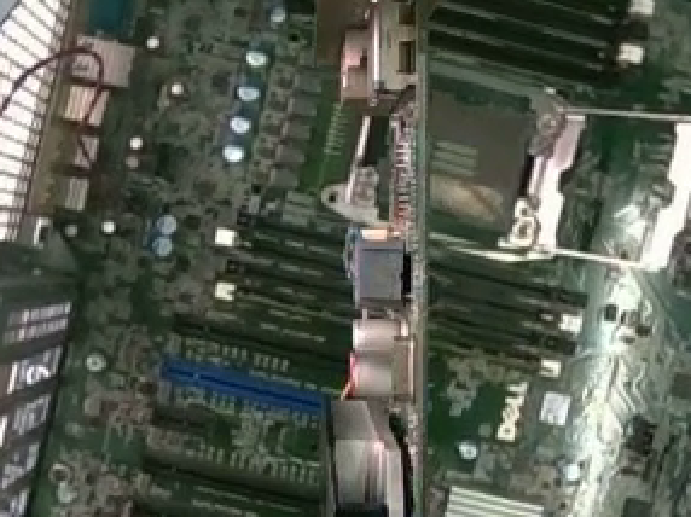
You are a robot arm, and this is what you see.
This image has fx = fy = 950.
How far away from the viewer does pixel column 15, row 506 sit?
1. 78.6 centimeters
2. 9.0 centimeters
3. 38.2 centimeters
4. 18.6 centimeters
3
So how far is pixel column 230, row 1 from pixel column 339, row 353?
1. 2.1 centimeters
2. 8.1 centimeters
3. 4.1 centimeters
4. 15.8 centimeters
4
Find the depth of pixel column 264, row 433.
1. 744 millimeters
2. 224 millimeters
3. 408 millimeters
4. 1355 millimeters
3
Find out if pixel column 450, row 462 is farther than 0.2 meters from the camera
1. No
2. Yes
2
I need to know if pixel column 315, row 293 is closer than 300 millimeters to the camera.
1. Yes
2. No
2
